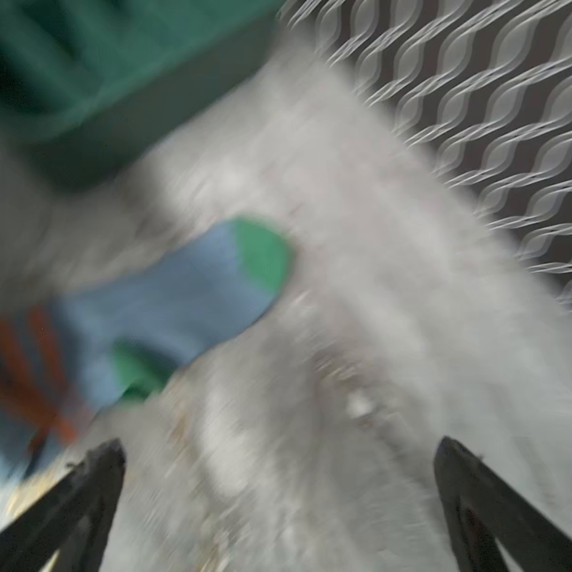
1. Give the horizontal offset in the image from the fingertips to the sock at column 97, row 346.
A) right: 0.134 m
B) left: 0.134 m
B)
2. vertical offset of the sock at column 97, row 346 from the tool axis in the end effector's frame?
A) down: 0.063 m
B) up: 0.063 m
A)
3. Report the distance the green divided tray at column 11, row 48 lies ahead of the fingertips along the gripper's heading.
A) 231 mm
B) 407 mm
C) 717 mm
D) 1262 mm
A)
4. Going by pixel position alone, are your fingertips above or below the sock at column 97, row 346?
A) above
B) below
B)
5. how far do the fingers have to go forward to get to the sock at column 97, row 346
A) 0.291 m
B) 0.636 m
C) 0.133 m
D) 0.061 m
C)
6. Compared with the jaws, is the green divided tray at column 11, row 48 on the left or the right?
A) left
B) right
A)
